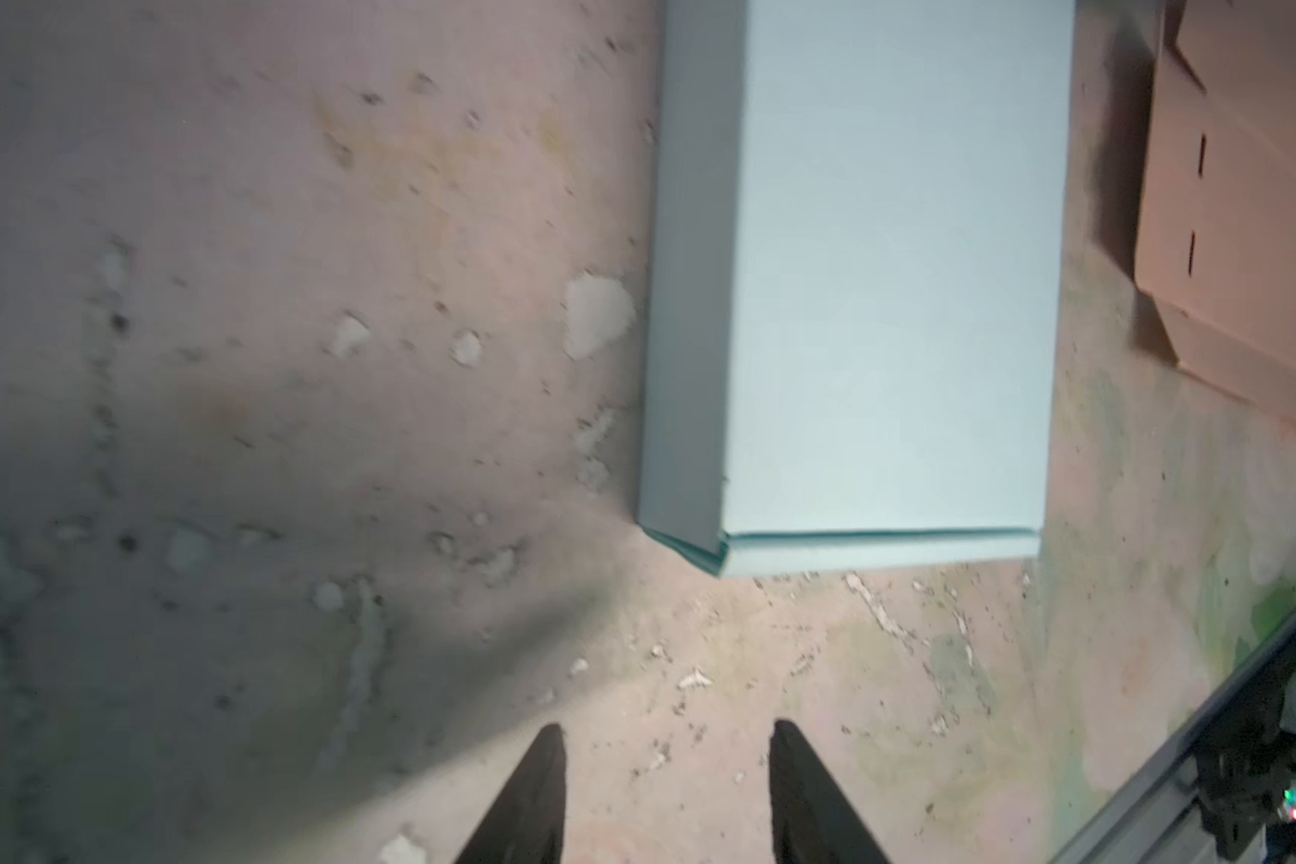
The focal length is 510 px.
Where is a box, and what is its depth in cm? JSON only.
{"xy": [866, 122], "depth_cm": 10.9}
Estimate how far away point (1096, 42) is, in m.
0.210
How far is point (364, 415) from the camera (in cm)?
10.8
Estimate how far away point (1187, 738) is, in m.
0.271
